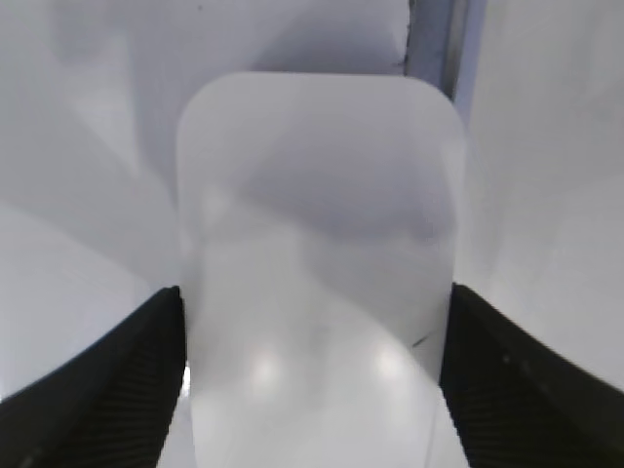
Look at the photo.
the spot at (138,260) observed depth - 14.6 cm
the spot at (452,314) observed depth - 10.9 cm
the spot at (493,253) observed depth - 15.7 cm
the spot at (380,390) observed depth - 11.3 cm
